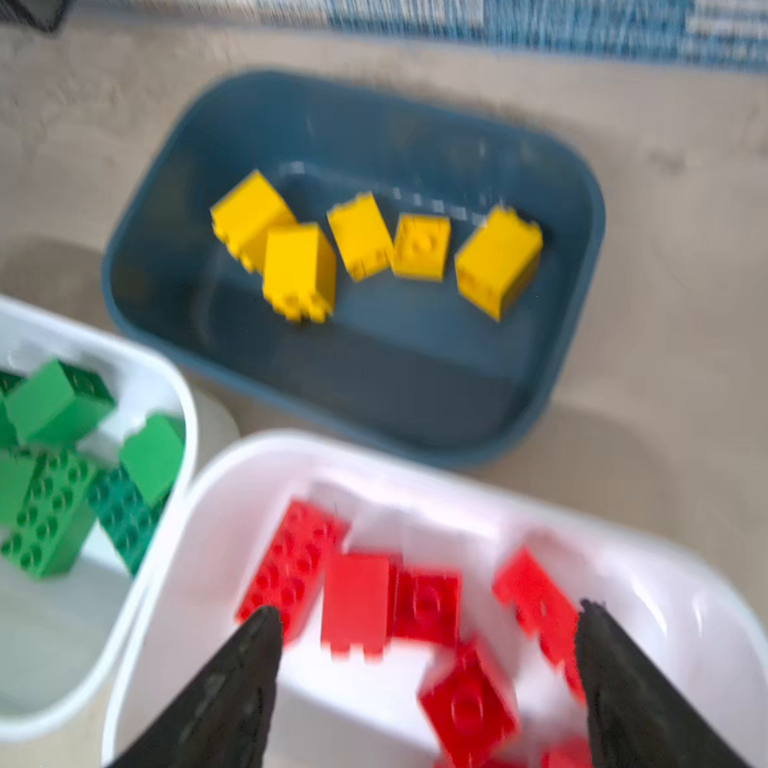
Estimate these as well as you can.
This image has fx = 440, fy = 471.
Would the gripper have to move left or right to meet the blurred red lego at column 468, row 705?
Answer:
right
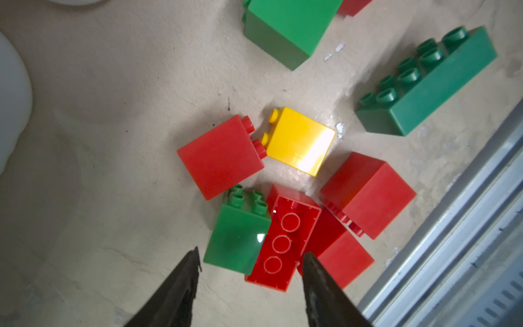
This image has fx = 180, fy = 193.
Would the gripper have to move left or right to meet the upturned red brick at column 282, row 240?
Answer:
right
